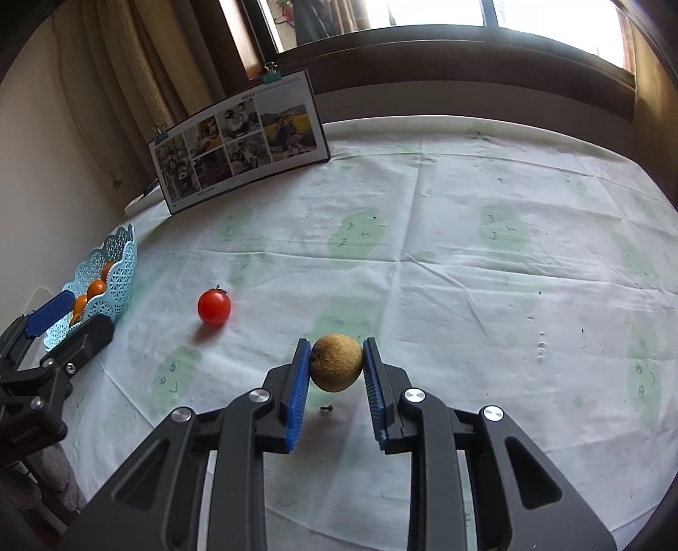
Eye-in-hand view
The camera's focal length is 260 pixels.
The red cherry tomato at <214, 306> vs the spot at pixel <277, 399>: how much deeper into the scene is the first? (in cm)
10
Does the small brown round fruit at <337, 363> lie beyond 7 centimeters of the camera?
Yes
Seen from the camera, which is farther off, the spot at pixel <490, 314> or the spot at pixel <354, 204>?
spot at pixel <354, 204>
What is the true 3D distance from the spot at pixel <493, 273> to the red cherry tomato at <214, 306>? (in cm)
20
what depth is the spot at pixel <381, 429> at
(in cm)
7
